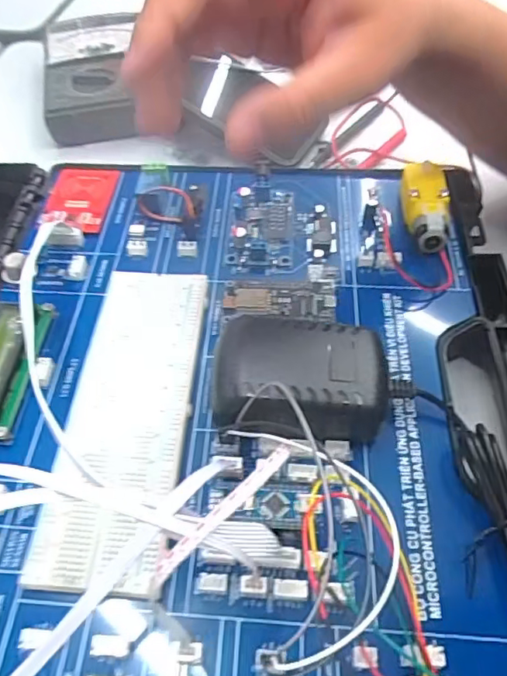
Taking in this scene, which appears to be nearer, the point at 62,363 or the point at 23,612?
the point at 23,612

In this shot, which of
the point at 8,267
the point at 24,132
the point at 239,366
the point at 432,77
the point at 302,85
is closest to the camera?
the point at 302,85

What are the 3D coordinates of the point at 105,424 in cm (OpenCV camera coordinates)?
(-7.0, 4.0, 25.4)

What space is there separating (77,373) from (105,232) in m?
0.104

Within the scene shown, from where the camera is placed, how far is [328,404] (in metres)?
0.234

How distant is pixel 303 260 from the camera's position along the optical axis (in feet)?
1.069

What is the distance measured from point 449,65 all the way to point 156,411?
0.213 metres

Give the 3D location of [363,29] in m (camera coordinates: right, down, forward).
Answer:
(0.040, -0.113, 0.198)

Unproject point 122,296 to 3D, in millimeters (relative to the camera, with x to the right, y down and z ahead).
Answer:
(-74, -23, 302)

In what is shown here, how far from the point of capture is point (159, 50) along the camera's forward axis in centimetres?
17.5

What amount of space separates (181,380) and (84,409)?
0.049 m

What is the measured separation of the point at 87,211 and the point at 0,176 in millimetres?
89

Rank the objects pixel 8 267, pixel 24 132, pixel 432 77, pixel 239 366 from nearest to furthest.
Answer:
pixel 239 366
pixel 432 77
pixel 8 267
pixel 24 132

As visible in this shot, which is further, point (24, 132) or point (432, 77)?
point (24, 132)

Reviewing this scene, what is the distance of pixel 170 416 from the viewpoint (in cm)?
25.4

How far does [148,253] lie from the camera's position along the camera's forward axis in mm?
326

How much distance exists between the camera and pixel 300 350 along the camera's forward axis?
0.245 m

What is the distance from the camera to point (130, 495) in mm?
230

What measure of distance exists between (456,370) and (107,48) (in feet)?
1.285

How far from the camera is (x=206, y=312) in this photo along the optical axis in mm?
301

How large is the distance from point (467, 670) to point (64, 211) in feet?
1.042

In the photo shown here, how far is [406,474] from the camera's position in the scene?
0.247 meters

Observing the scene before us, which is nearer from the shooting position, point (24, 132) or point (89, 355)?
point (89, 355)
